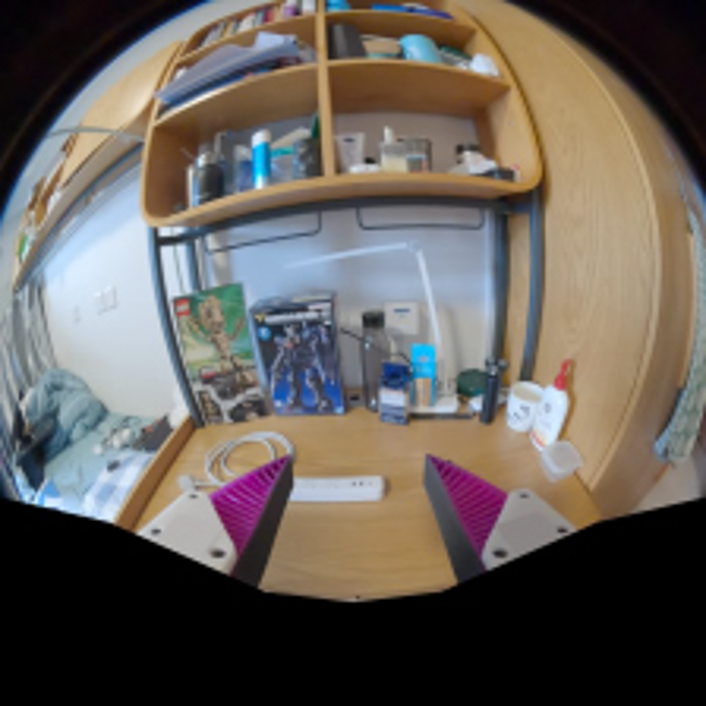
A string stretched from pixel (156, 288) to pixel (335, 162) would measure 20 inches.
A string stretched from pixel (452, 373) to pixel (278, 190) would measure 28 inches.
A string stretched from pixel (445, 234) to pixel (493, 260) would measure 6 inches.
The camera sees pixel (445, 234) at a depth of 27 inches.
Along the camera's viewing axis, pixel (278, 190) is 16 inches out.
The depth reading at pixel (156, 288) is 21 inches.
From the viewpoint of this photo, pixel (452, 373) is 33 inches away.
